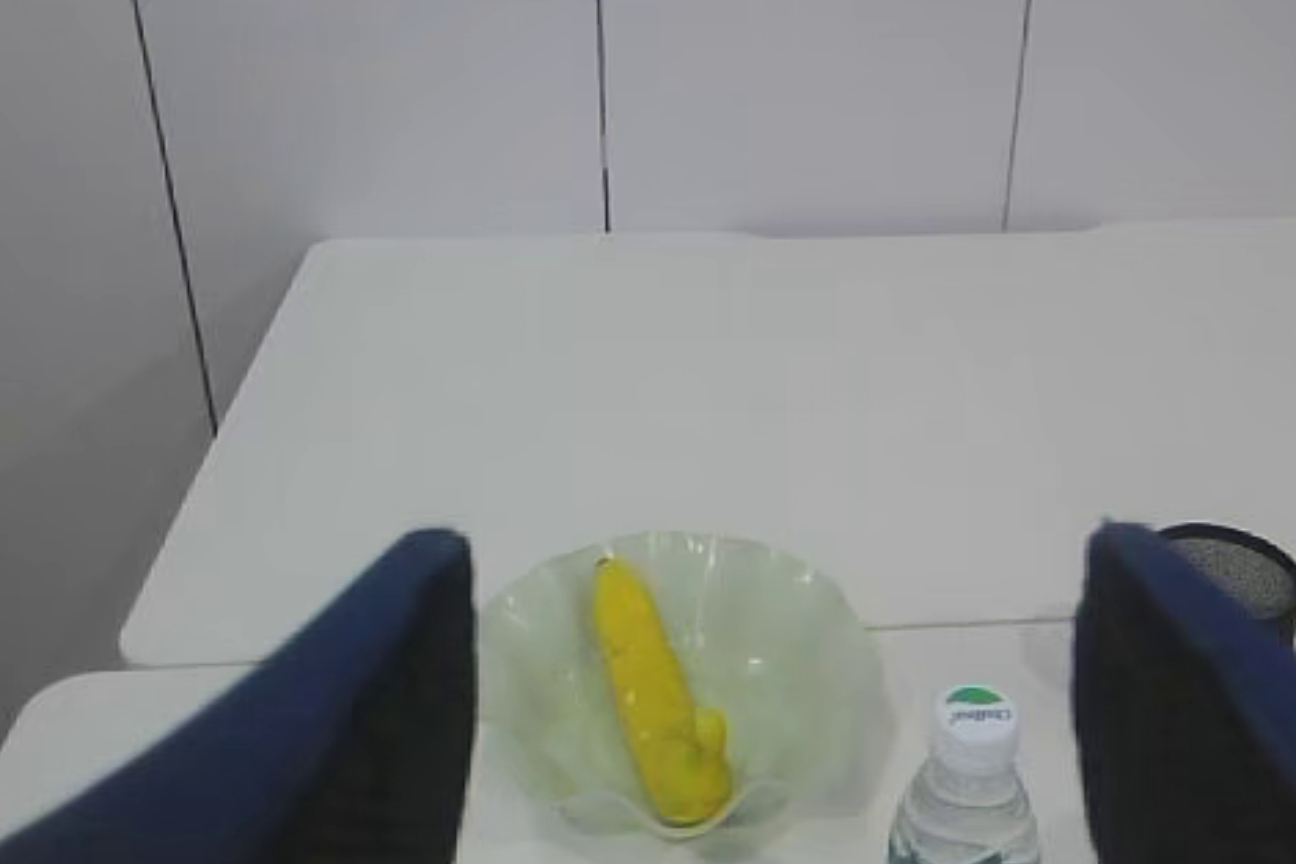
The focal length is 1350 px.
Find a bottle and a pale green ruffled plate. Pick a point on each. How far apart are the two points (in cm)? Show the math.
Bottle: pixel (964, 846), depth ≈ 51.2 cm
Pale green ruffled plate: pixel (769, 642), depth ≈ 77.8 cm
Difference across the image ≈ 7.0 cm
Depth difference = 77.8 - 51.2 = 26.6 cm
Total distance = sqrt(difference across the image^2 + depth difference^2) = sqrt(7.0^2 + 26.6^2) = 27.5 cm
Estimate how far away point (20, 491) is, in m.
1.409
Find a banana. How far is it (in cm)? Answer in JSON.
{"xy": [678, 738], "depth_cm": 66.3}
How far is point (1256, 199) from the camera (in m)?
1.402
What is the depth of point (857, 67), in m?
1.295
